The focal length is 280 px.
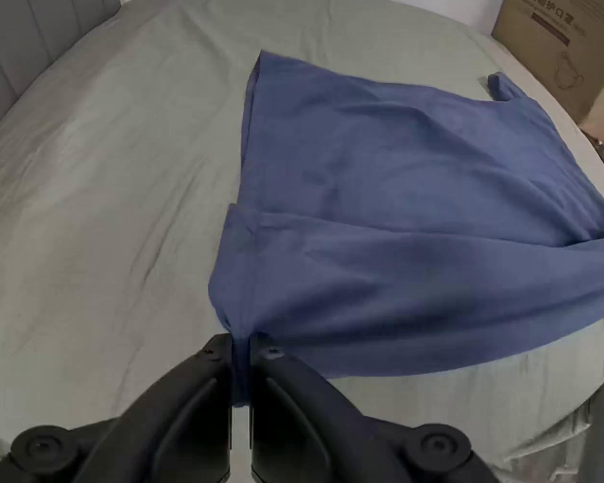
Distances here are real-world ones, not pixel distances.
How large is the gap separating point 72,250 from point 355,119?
0.978 feet

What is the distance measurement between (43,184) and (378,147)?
35.7 cm

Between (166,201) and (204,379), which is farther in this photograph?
(166,201)

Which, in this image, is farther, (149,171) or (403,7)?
(403,7)

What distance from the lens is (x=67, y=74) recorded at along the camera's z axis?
312mm

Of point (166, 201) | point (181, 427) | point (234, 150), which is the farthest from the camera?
point (234, 150)

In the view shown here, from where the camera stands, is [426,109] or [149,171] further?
[426,109]

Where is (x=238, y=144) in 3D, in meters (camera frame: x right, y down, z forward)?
(-0.061, -0.097, 0.257)

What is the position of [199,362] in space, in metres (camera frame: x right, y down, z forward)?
(-0.034, 0.043, 0.085)

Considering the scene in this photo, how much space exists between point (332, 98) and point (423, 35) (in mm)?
512

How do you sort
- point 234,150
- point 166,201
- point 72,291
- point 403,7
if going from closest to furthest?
point 72,291 < point 166,201 < point 234,150 < point 403,7

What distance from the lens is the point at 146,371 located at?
0.153 metres

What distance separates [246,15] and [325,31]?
7.10 inches

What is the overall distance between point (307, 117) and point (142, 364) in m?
0.259

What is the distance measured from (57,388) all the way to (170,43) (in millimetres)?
533

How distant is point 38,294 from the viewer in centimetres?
15.5

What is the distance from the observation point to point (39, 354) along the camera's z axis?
13.5 centimetres

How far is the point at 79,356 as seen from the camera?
14.5cm

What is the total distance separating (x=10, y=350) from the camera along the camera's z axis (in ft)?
0.415

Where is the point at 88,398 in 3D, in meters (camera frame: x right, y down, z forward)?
(-0.142, 0.117, 0.134)

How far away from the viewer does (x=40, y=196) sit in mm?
196

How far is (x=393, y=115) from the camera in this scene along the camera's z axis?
26.9cm

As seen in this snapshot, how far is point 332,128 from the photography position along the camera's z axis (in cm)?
25.2
